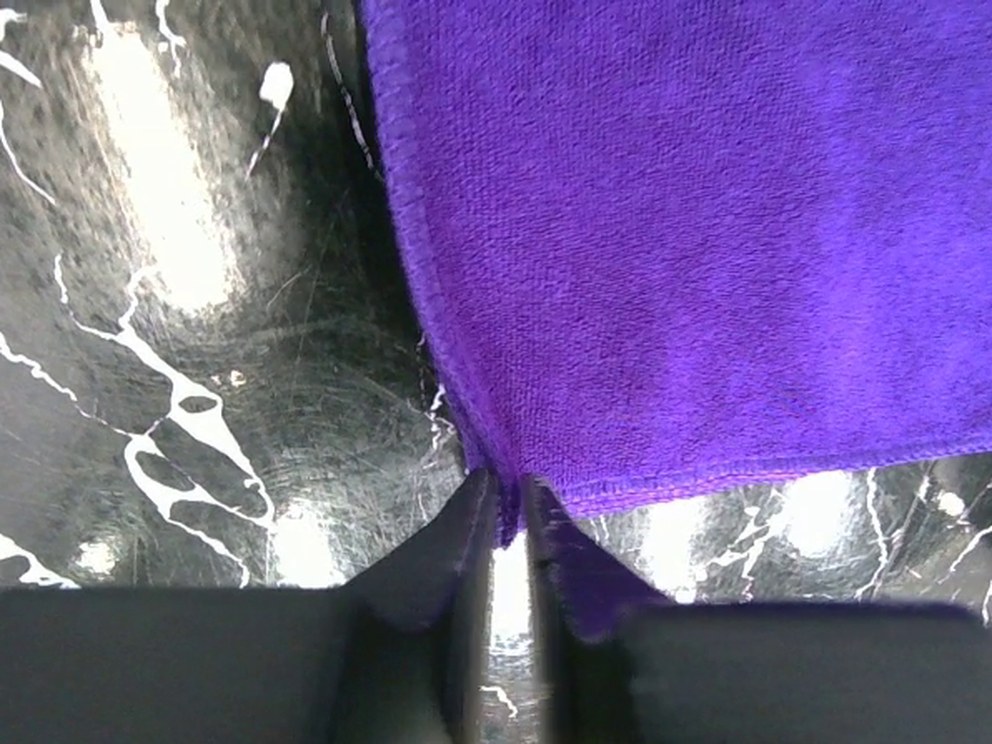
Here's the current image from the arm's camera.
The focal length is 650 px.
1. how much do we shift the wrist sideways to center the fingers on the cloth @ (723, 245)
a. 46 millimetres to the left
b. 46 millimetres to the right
b
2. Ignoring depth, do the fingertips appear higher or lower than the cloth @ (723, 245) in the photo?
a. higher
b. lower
b
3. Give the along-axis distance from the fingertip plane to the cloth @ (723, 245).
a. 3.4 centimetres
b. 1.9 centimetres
a
